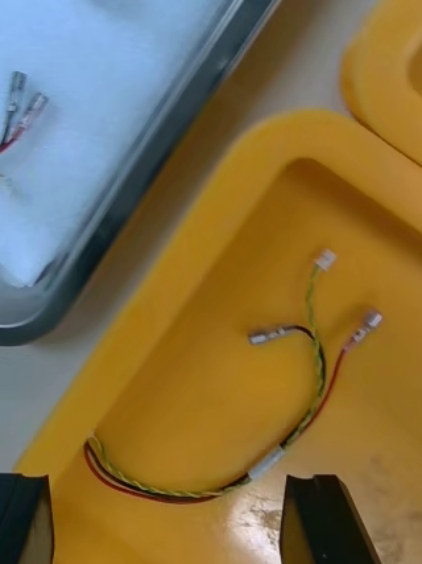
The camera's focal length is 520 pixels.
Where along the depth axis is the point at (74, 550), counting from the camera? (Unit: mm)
303

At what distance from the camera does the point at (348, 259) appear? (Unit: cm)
23.3

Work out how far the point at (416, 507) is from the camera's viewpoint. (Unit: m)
0.277

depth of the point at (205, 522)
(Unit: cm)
28.9

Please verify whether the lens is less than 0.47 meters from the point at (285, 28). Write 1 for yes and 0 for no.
1

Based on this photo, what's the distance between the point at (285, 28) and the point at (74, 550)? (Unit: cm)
29.4

